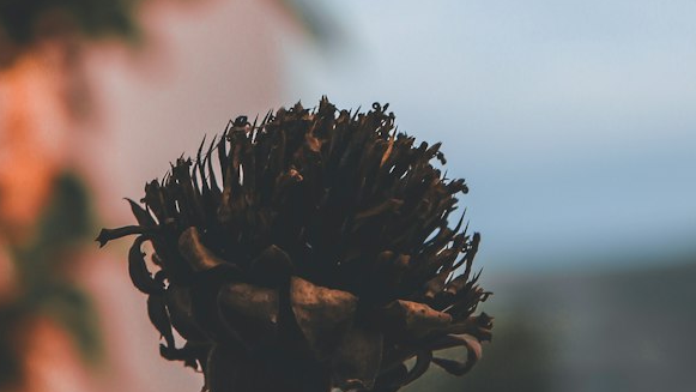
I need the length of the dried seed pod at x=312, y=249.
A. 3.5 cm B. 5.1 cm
A.
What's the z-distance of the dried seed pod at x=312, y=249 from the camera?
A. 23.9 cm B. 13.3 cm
A.
